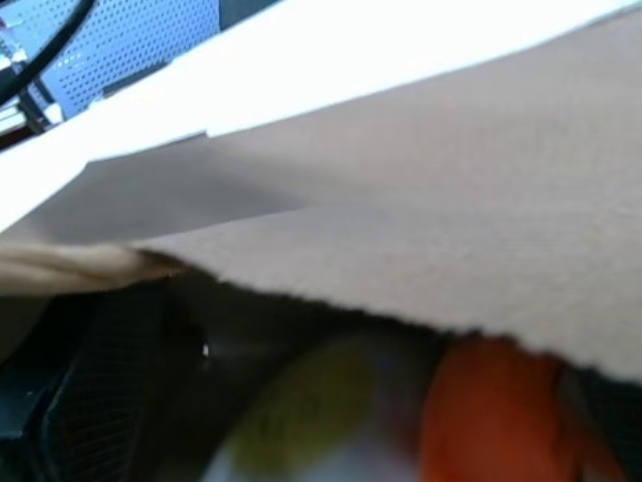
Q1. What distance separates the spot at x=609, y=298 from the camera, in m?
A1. 0.075 meters.

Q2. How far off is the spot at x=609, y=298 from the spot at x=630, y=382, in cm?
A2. 1.2 centimeters.

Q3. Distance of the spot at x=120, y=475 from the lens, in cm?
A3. 7.4 centimeters.

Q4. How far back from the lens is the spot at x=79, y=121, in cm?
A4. 52.1 centimeters.

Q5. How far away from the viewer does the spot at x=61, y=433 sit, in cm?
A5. 6.3 centimeters.

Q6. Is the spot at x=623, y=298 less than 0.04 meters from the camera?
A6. No.

